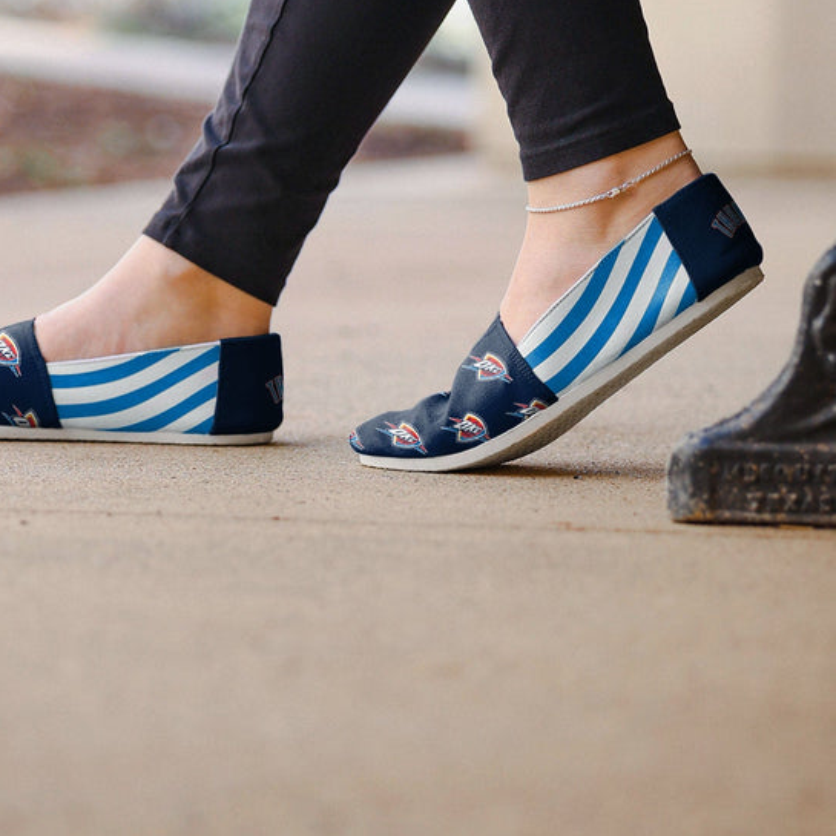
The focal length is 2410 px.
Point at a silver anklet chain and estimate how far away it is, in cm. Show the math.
Position in the image: (617, 187)
Opposite edges: (526, 210), (689, 154)
Span in pixels = sqrt((689 - 526)^2 + (210 - 154)^2) = 172 px
Real span: about 9.0 cm
Depth = focal length * real span / span in pixels = 2410 * 9.0 / 172 = 126.1 cm
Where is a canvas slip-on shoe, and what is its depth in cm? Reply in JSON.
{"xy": [78, 394], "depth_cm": 142.1}
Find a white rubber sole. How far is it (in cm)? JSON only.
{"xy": [34, 433], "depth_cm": 143.0}
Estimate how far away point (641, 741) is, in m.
0.93
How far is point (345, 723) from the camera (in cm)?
94.0
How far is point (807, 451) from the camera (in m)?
1.16
